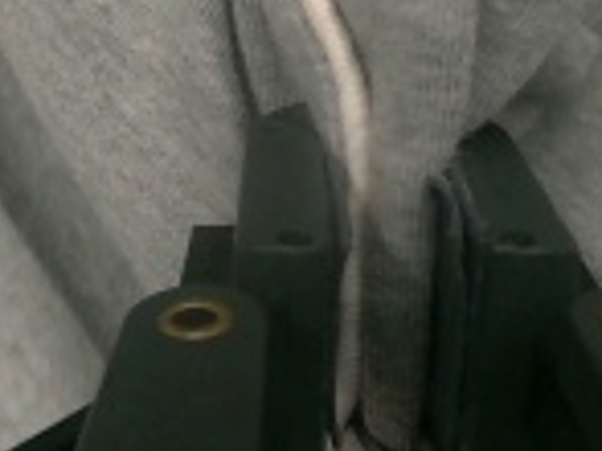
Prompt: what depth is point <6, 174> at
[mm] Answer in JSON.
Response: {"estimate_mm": 129}

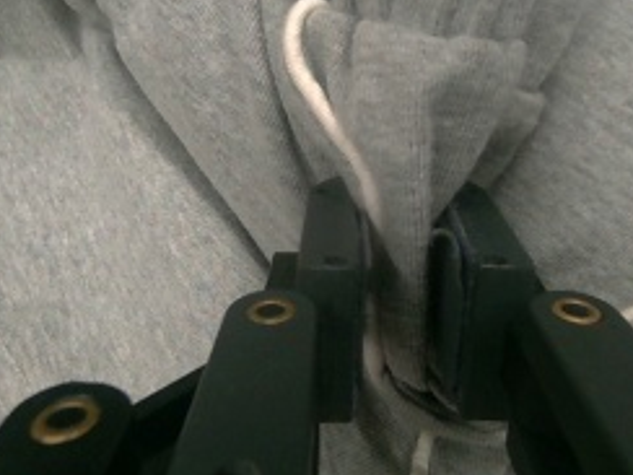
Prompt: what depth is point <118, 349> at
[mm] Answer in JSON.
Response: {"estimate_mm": 115}

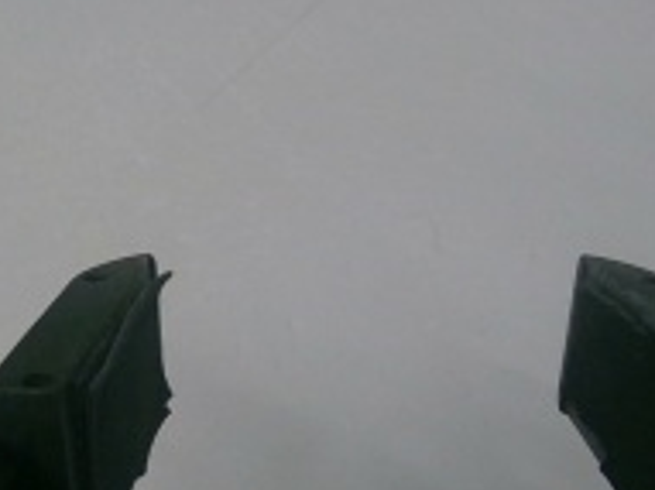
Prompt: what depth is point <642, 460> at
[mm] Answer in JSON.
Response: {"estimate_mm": 82}

